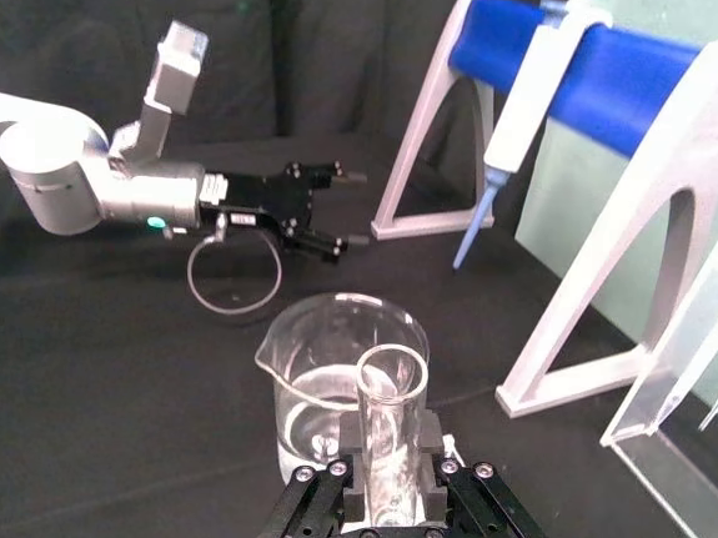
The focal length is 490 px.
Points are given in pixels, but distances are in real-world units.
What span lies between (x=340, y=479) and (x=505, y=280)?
0.453 meters

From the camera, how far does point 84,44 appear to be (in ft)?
2.235

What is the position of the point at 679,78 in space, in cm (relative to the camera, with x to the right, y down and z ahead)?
(18.8, -11.2, 29.0)

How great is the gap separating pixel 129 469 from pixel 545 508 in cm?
29.0

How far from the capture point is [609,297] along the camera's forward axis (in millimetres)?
870

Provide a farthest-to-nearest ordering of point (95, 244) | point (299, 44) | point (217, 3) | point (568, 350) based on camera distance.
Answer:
point (299, 44) → point (217, 3) → point (95, 244) → point (568, 350)

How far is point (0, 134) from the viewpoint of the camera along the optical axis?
40.5 cm

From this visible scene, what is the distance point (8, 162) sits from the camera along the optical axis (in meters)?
0.365

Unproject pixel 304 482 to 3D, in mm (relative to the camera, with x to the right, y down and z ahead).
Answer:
(-15, 59, 134)

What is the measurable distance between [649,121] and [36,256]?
580mm

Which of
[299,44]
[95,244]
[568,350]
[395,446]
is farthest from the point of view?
[299,44]

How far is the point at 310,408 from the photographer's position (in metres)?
0.259

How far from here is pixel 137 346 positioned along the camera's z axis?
430mm

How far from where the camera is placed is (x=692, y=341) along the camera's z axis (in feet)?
1.029

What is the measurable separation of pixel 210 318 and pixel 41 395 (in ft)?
0.486

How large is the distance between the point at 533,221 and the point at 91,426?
0.878 m

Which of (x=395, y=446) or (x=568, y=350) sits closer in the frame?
(x=395, y=446)

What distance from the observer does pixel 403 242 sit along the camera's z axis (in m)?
0.603

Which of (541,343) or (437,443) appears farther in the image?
(541,343)

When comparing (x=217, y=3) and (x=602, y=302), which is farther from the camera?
(x=602, y=302)

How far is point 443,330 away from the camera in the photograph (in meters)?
0.481

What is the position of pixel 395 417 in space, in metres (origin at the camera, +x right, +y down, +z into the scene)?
(0.010, 0.039, 0.129)

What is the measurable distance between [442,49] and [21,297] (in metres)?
0.487
